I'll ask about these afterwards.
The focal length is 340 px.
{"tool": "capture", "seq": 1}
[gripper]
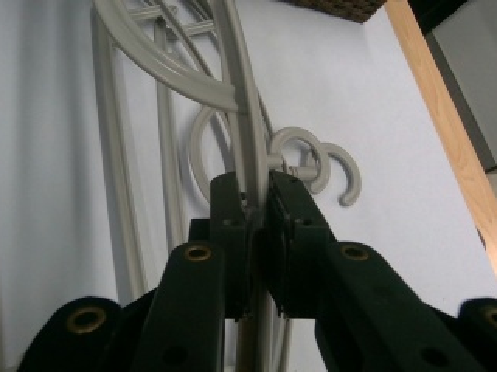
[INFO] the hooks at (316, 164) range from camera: 31.6 cm.
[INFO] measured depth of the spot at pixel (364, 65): 41.6 cm.
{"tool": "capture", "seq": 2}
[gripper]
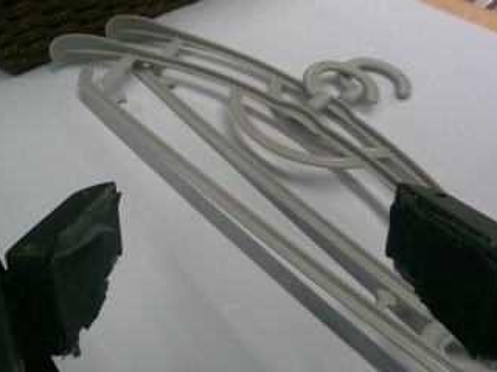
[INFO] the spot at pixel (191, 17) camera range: 36.3 cm.
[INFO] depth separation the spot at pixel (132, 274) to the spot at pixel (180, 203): 3.1 cm.
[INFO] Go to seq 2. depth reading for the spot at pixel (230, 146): 25.5 cm.
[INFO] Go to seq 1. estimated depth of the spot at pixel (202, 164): 25.5 cm.
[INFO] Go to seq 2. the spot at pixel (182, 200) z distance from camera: 22.7 cm.
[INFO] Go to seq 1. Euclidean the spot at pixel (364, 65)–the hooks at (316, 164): 17.8 cm.
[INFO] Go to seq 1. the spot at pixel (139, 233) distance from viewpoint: 23.3 cm.
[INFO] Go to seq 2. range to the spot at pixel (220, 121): 27.3 cm.
